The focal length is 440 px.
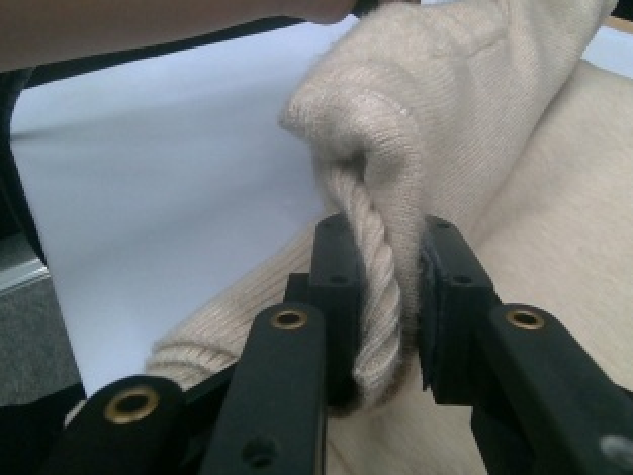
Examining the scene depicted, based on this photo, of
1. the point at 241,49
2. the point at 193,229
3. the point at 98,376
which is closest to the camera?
the point at 98,376

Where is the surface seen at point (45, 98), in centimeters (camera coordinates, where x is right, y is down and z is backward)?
(-19.8, -10.2, -33.5)

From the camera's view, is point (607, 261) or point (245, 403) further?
point (607, 261)

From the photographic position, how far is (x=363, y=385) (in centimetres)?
8.1

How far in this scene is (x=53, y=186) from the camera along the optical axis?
9.97 inches

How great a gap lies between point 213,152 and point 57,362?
2.890ft

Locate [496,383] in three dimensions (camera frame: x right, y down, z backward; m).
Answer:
(0.029, 0.023, -0.069)

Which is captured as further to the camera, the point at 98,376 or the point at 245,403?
the point at 98,376

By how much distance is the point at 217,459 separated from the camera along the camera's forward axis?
48 mm

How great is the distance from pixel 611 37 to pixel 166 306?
44.1 centimetres

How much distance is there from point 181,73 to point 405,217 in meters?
0.314

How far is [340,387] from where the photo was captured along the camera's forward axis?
80mm

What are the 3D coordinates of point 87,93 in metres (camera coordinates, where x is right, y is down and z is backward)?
(-0.168, -0.106, -0.337)

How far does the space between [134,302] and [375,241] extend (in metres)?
0.128

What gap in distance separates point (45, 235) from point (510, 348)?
22.6 cm

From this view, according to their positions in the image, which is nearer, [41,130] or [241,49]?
[41,130]

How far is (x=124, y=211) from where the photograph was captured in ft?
0.746

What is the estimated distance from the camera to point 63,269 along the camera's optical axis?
200 mm

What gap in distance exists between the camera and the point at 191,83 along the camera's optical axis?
0.338m

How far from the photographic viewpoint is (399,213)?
0.095m

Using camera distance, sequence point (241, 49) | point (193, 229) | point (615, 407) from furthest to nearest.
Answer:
point (241, 49) > point (193, 229) > point (615, 407)

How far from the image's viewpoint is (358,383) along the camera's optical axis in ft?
0.268

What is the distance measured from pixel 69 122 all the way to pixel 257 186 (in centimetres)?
16.1
